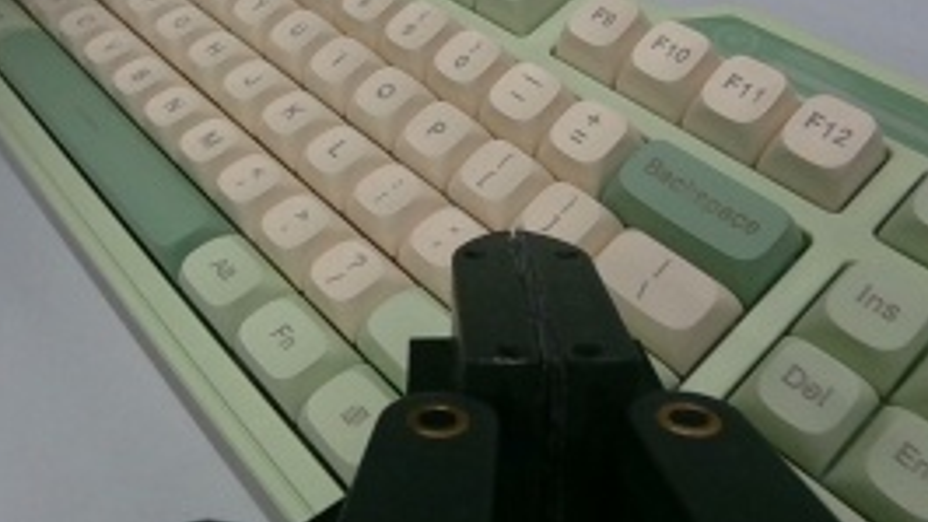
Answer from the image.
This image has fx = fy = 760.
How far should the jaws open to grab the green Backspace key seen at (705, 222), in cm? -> About 1.8 cm, judging by the image.
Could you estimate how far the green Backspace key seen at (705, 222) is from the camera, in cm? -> I'd say 14.3 cm.
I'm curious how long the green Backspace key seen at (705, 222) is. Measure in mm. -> I'd guess 36 mm.
